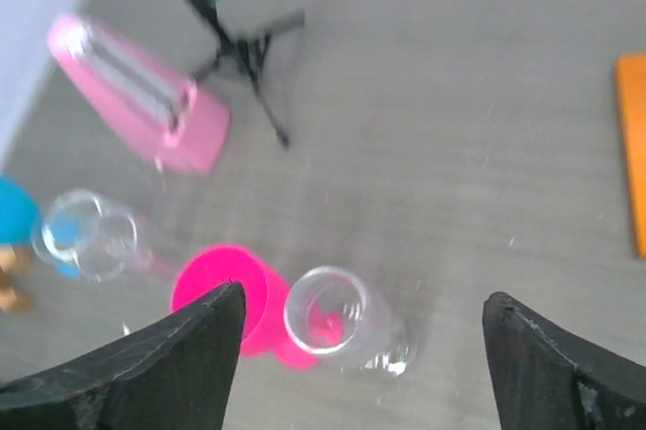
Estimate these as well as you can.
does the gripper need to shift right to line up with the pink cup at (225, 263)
no

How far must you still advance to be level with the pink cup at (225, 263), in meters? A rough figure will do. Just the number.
0.16

